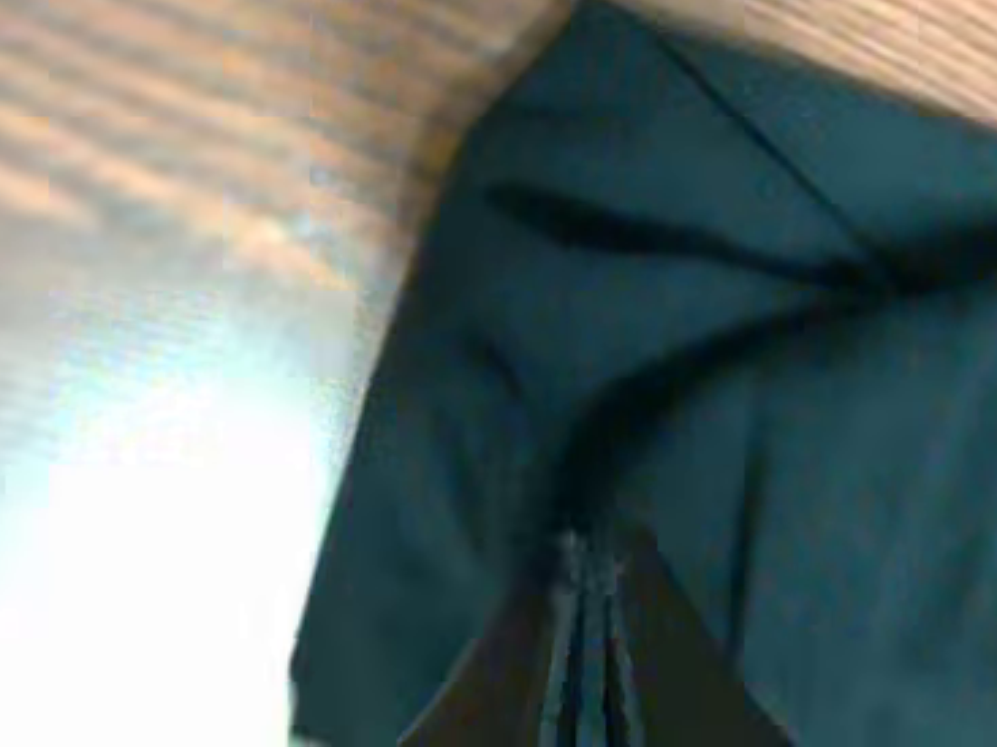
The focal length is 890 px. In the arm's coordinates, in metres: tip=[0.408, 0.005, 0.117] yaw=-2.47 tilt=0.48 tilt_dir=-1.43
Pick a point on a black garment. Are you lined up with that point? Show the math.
Black garment: at (971, 408)
Going straight down, the gripper lands at: (441, 374)
Error right in the picture ≈ 0.147 m
Error up in the picture ≈ -0.014 m
Picture right, in the arm's axes = (cos(yaw), sin(yaw)) = (cos(-2.47), sin(-2.47)) = (-0.783, -0.622)
Picture up, in the arm's axes = (-sin(yaw), cos(yaw)) = (0.622, -0.783)
Move = error right × picture right + error up × picture up = 0.147 × (-0.783, -0.622) + (-0.014) × (0.622, -0.783) = (-0.124, -0.080) m
Target = tip + move = (0.408, 0.005) + (-0.124, -0.080) = (0.284, -0.075) m
Distance to move = √((-0.124)² + (-0.080)²) = 0.148 m
Lined up (within 0.02 m)? 0.148 ≥ 0.02, so no
